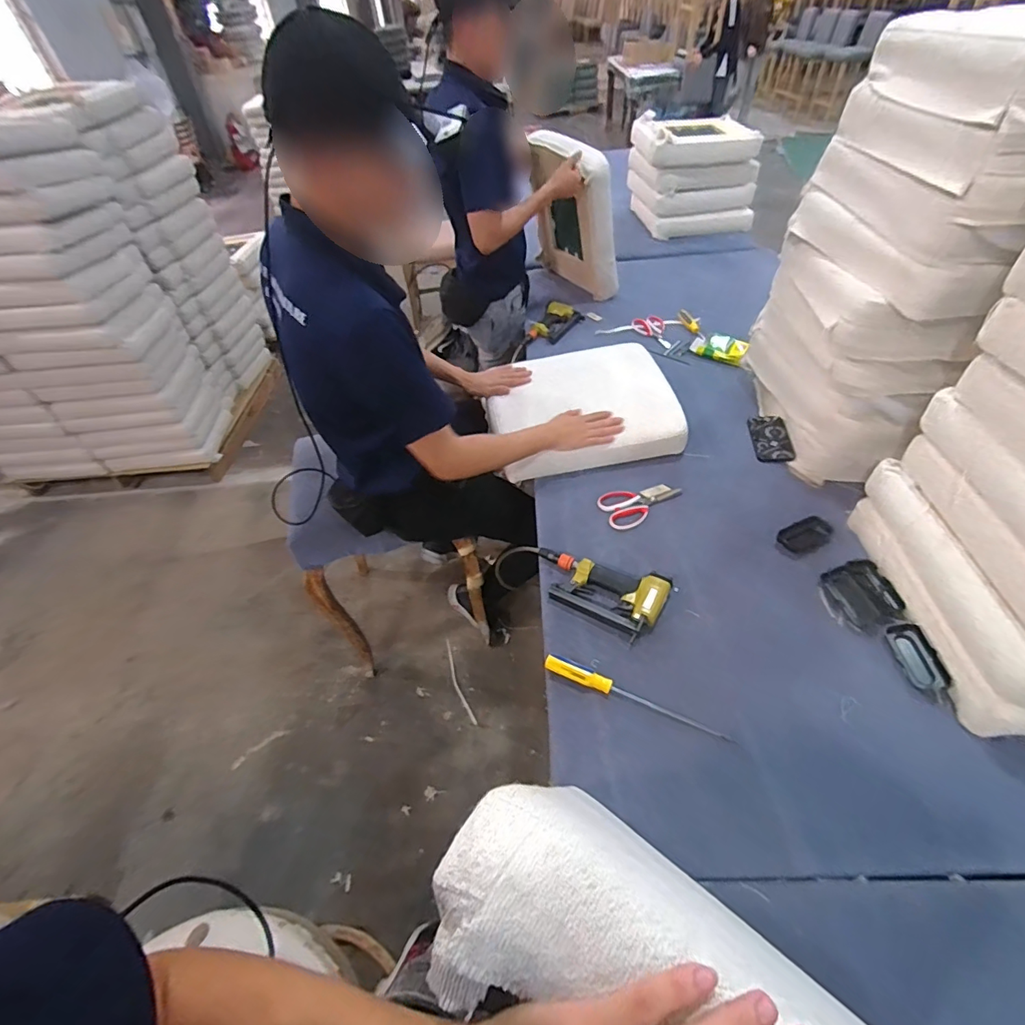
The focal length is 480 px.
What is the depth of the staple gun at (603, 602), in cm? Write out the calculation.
Edges: (550, 586), (663, 611)
Actual size parallel to the image plane ≈ 22.0 cm
Size in pixels = √((663 − 550)² + (611 − 586)²) = 116 px
Distance = focal length × actual size ÷ size in pixels = 480 × 22.0 ÷ 116 = 91.0 cm
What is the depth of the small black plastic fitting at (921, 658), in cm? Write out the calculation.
Edges: (894, 624), (943, 701)
Actual size parallel to the image plane ≈ 15.2 cm
Size in pixels = √((943 − 894)² + (701 − 624)²) = 91 px
Distance = focal length × actual size ÷ size in pixels = 480 × 15.2 ÷ 91 = 80.2 cm
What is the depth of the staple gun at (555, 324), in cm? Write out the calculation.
Edges: (561, 301), (530, 342)
Actual size parallel to the image plane ≈ 17.9 cm
Size in pixels = √((561 − 530)² + (342 − 301)²) = 51 px
Distance = focal length × actual size ÷ size in pixels = 480 × 17.9 ÷ 51 = 168.5 cm
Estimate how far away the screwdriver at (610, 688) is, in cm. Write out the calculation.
Edges: (544, 661), (731, 740)
Actual size parallel to the image plane ≈ 33.0 cm
Size in pixels = √((731 − 544)² + (740 − 661)²) = 203 px
Distance = focal length × actual size ÷ size in pixels = 480 × 33.0 ÷ 203 = 78.0 cm
